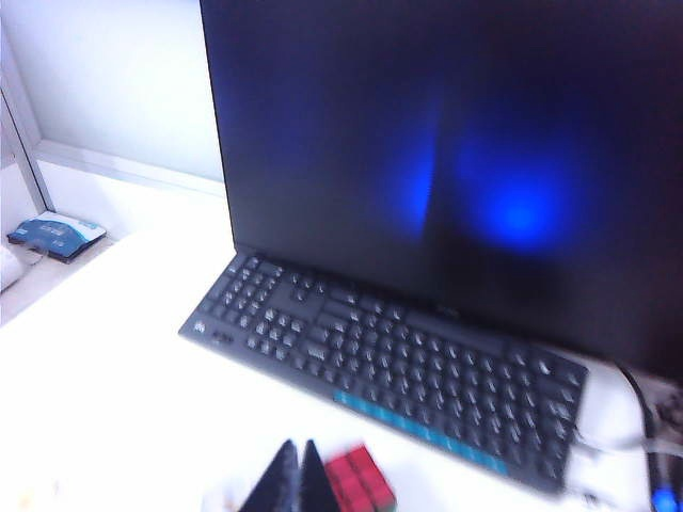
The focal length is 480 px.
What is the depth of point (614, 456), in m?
0.481
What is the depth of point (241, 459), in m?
0.475
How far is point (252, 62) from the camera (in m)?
0.453
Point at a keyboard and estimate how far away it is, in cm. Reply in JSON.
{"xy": [482, 395], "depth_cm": 49.5}
